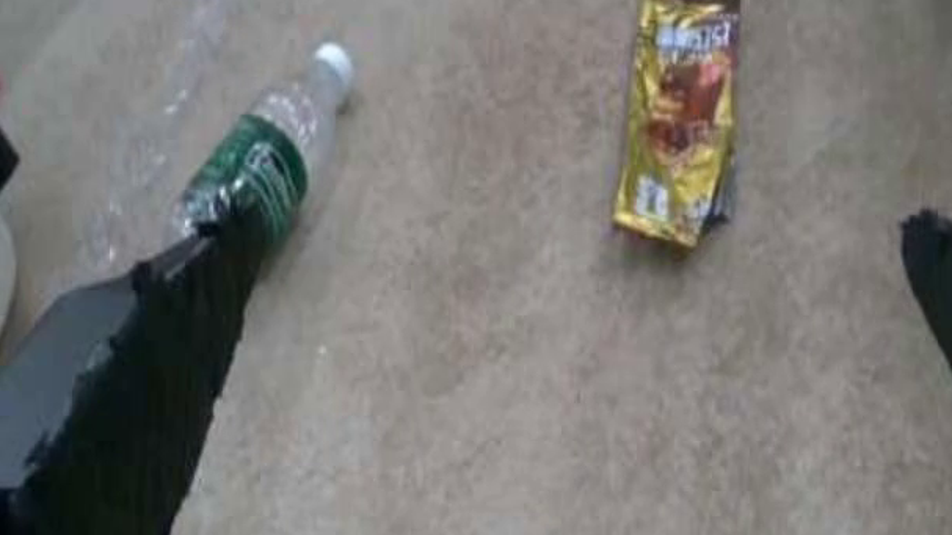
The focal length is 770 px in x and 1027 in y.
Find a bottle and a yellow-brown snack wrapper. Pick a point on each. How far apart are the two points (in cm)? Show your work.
Bottle: pixel (270, 159), depth: about 48.9 cm
Yellow-brown snack wrapper: pixel (678, 159), depth: about 49.6 cm
Difference in the image plane: about 26.2 cm
Depth difference = 49.6 - 48.9 = 0.7 cm
Distance = sqrt(difference in the image plane^2 + depth difference^2) = sqrt(26.2^2 + 0.7^2) = 26.2 cm
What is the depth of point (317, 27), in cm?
65.5
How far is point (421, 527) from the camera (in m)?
0.394
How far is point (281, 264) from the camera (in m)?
0.509
